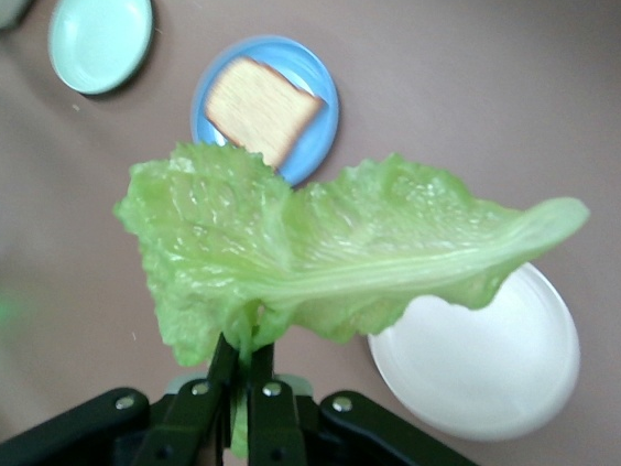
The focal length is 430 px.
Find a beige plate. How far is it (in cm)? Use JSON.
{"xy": [482, 367], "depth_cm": 45.5}
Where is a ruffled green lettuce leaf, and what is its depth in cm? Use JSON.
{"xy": [296, 258], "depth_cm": 13.4}
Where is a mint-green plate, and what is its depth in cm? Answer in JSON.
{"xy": [98, 31], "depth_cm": 67.3}
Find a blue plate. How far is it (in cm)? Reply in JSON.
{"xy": [314, 142], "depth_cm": 52.1}
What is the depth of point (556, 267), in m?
0.439
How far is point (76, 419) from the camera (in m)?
0.104
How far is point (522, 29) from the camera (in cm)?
45.9
